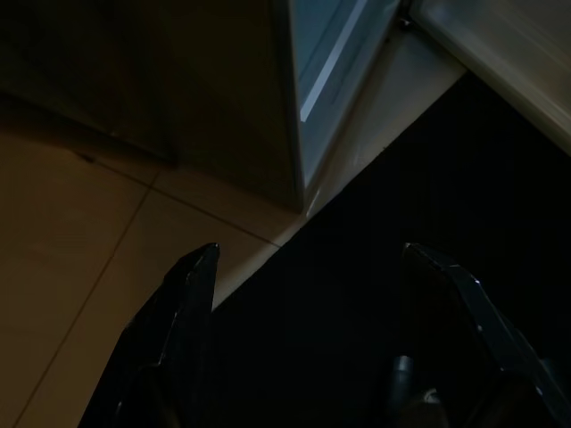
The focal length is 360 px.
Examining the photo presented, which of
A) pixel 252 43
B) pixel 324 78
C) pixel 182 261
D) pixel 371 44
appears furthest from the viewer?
pixel 371 44

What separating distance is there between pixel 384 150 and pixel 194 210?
1.299ft

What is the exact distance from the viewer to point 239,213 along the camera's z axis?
0.695m

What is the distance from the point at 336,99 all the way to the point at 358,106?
148 mm

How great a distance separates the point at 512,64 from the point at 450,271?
71.0 centimetres

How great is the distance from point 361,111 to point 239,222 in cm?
33.5

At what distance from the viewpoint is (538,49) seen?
1.880ft

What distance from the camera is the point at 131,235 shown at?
2.369 feet

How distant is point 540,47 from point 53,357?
3.394 feet

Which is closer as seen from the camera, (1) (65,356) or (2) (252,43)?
(2) (252,43)

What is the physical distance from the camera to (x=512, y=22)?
57.5 centimetres

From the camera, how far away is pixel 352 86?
2.070 ft

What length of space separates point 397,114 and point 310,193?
242 mm

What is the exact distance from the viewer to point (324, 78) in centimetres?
43.0

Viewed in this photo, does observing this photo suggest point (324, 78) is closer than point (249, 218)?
Yes

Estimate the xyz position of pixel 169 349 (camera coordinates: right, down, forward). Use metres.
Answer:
(-0.023, 0.025, 0.066)

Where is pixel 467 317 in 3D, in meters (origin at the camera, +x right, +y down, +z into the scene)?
(0.036, 0.021, 0.072)

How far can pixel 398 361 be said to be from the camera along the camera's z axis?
1.946 ft

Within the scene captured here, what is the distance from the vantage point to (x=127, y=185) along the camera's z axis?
29.54 inches

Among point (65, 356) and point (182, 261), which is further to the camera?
point (65, 356)

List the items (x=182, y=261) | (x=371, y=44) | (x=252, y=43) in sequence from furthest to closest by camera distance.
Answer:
(x=371, y=44)
(x=252, y=43)
(x=182, y=261)

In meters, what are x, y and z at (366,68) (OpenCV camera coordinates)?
(0.145, -0.278, 0.666)

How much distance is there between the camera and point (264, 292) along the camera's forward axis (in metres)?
0.650
